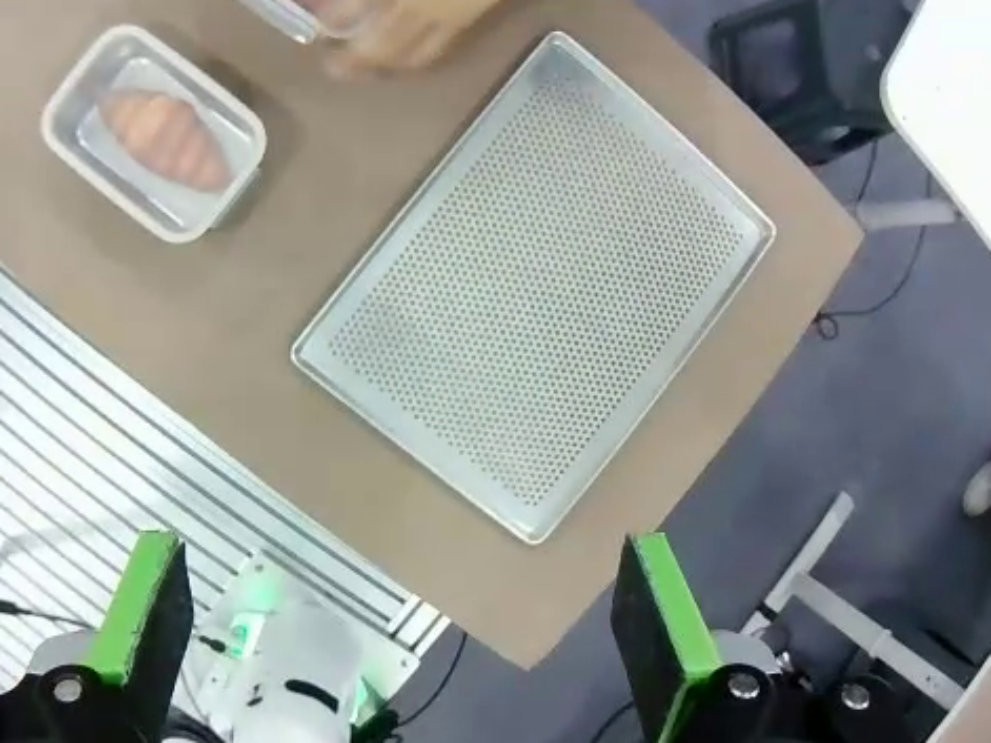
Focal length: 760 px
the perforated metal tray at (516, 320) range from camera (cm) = 71.2
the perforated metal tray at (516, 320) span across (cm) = 41.0
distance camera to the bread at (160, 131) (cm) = 64.7
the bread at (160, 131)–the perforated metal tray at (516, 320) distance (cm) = 37.2
